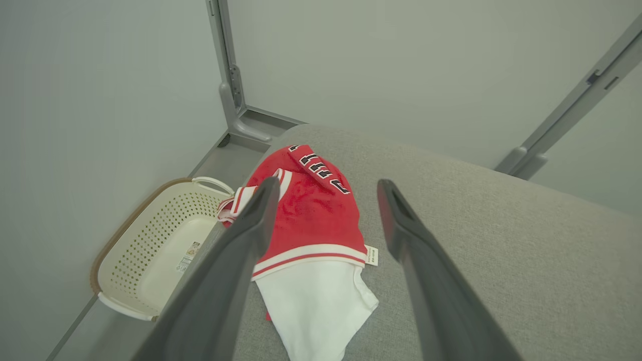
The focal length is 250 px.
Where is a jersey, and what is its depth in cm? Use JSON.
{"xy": [311, 240], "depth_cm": 28.1}
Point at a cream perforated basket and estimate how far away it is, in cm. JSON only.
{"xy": [150, 250], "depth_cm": 60.9}
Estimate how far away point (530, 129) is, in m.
0.687
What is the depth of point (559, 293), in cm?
30.8
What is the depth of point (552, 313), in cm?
29.1
